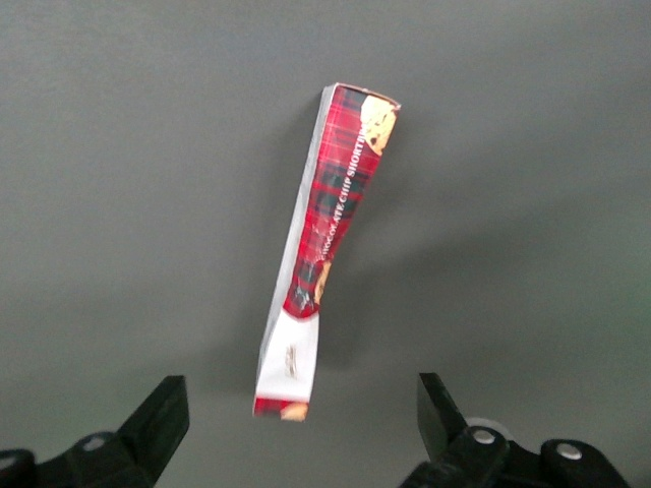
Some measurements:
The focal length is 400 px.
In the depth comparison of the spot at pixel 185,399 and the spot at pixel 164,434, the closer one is the spot at pixel 164,434.
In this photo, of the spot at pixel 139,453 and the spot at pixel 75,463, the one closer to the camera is the spot at pixel 75,463.
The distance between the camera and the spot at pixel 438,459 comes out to 9.2 centimeters.
